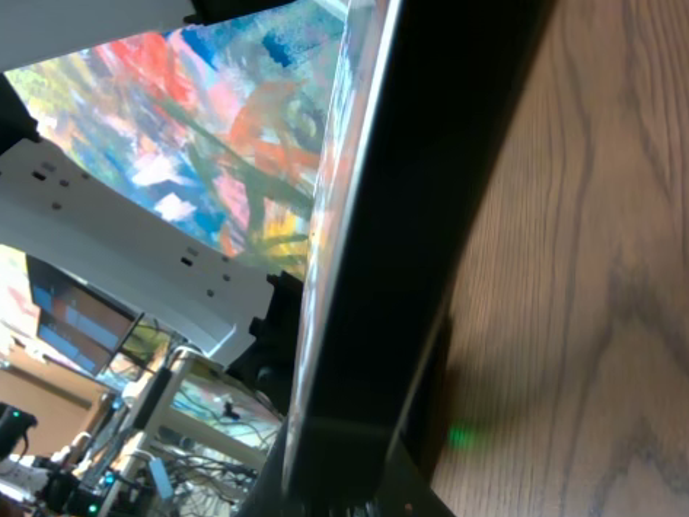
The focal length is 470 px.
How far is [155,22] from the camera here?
0.186 m

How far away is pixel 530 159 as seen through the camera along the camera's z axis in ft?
1.582

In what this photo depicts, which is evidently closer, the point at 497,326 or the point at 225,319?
the point at 225,319

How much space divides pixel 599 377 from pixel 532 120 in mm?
325

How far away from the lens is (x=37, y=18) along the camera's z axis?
0.192 m

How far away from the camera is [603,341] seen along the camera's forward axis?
302 mm

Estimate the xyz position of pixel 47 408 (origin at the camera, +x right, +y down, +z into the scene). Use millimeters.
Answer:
(-2275, 1148, 3482)

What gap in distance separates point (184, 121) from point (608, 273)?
935 mm

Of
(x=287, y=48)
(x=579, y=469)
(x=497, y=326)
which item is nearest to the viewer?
(x=579, y=469)

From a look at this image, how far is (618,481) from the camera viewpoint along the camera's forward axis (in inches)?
9.85

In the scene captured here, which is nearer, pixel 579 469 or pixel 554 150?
pixel 579 469

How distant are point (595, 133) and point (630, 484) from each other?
29.2 cm

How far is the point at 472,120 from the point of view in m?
0.040

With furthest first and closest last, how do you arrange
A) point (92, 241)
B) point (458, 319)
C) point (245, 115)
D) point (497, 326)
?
point (245, 115)
point (458, 319)
point (497, 326)
point (92, 241)

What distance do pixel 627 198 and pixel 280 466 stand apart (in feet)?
1.183

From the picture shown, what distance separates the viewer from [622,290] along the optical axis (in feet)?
1.017

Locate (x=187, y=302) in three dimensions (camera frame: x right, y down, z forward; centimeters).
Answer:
(-10.7, 2.9, 31.5)

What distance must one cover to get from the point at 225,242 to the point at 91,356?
121.8cm

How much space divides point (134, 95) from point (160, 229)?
0.834m

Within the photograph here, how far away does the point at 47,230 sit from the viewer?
0.287 meters

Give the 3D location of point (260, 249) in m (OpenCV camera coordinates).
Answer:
(-0.243, -0.025, 1.344)

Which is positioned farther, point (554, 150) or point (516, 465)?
point (554, 150)

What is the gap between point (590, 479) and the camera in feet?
0.859
